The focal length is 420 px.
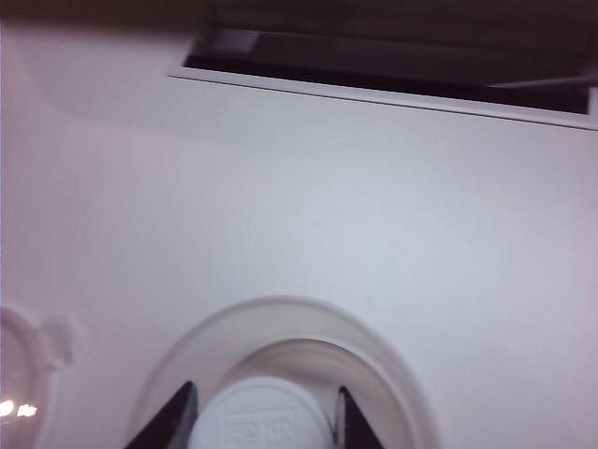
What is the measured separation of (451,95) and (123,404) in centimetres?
34.6

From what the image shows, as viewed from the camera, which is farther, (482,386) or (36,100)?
(36,100)

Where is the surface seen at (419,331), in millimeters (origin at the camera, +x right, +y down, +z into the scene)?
(75, 71, 279)

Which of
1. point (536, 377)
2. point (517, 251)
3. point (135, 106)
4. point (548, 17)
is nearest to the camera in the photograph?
point (536, 377)

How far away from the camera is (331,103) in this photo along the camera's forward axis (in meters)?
0.379

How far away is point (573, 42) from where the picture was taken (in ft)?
1.147

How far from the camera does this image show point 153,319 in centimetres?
32.2

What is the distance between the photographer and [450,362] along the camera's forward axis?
0.267m

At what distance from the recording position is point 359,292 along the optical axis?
0.298 m

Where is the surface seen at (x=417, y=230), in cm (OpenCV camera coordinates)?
(8.2, 0.5, 30.9)

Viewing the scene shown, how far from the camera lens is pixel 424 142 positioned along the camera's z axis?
0.341 m

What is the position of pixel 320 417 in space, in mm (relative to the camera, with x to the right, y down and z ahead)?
(4, 49, 108)

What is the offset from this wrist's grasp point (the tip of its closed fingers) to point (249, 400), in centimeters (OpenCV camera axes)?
(-0.5, 0.8, 1.4)

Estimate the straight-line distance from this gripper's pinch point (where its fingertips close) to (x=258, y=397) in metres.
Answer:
0.017

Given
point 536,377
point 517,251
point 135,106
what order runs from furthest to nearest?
point 135,106
point 517,251
point 536,377

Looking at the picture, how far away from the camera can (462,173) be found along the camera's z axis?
1.057 ft

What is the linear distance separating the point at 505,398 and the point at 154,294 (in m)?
0.252

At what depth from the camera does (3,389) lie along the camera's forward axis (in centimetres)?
31.9

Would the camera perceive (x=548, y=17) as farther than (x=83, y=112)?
No

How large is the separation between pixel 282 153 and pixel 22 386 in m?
0.268

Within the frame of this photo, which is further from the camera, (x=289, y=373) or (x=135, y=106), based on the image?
(x=135, y=106)

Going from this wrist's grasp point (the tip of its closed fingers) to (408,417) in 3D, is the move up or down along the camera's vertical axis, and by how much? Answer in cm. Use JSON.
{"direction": "down", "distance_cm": 8.0}

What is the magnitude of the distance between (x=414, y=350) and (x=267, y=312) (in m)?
0.103

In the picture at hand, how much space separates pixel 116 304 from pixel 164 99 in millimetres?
208

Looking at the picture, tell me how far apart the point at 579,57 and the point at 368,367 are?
301 millimetres

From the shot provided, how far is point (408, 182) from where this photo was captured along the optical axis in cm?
32.8

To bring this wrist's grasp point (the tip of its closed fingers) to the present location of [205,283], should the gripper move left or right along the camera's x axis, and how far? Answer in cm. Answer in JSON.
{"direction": "left", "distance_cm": 6.7}
